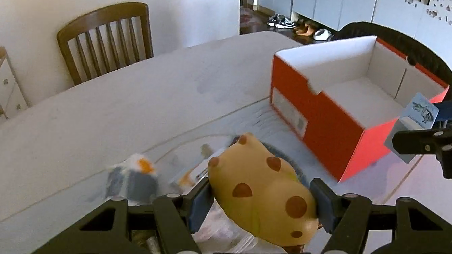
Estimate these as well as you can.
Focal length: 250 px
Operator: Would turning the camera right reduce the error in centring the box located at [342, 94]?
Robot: yes
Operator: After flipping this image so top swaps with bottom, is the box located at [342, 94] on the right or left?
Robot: right
